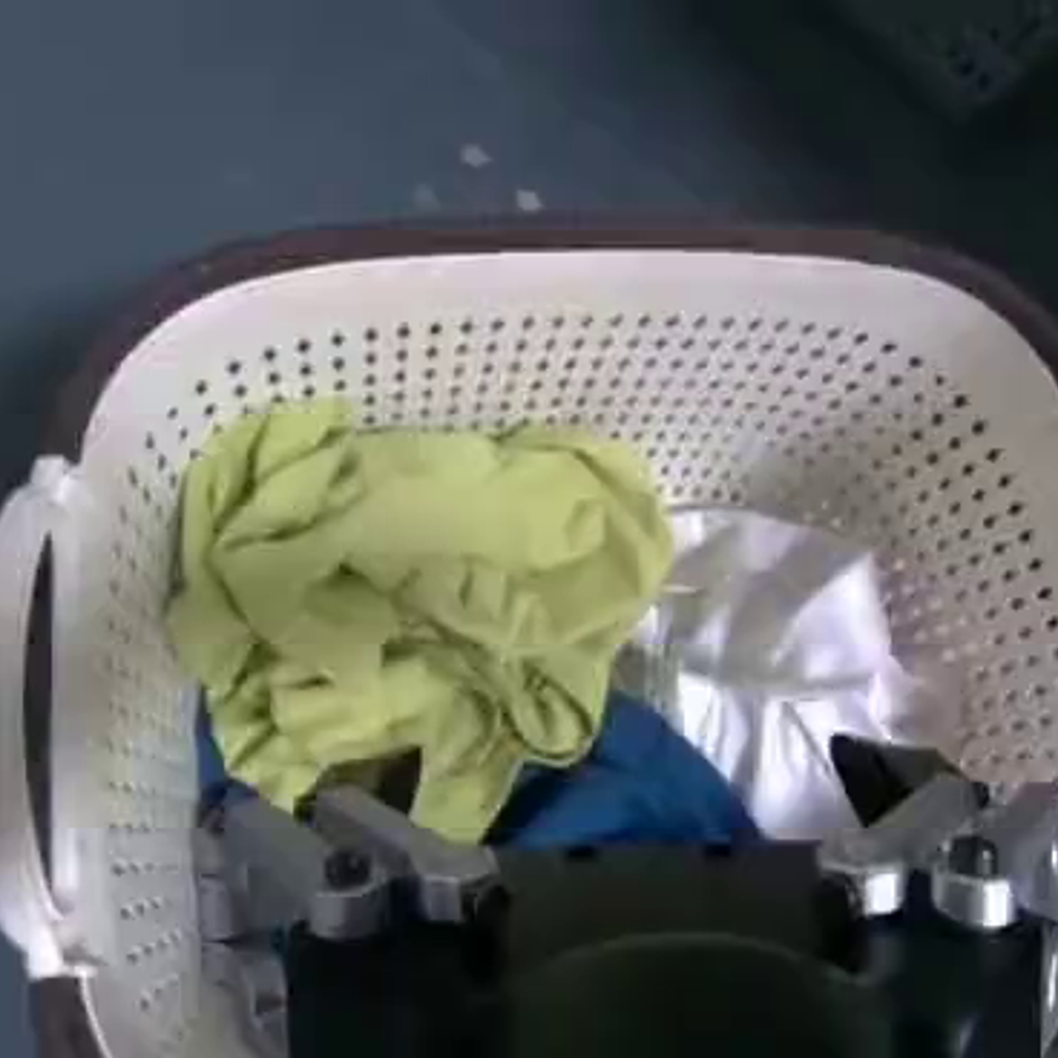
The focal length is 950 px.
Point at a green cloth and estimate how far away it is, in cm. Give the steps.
Position in the image: (421, 593)
Endpoints: (174, 589), (619, 648)
Span in the image = sqrt((619 - 174)^2 + (648 - 589)^2) = 449 px
True span ≈ 19.3 cm
Depth = focal length * true span / span in the image = 950 * 19.3 / 449 = 40.8 cm
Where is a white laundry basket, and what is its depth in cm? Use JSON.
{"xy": [539, 277], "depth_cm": 35.3}
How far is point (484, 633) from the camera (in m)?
0.402
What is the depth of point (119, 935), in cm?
27.3
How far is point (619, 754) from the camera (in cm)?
42.7
